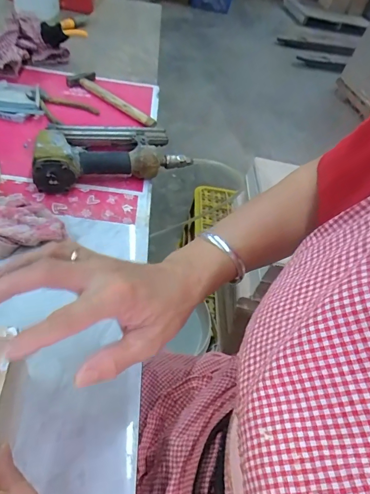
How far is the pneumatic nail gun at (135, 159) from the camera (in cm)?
57.6
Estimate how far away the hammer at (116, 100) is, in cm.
75.5
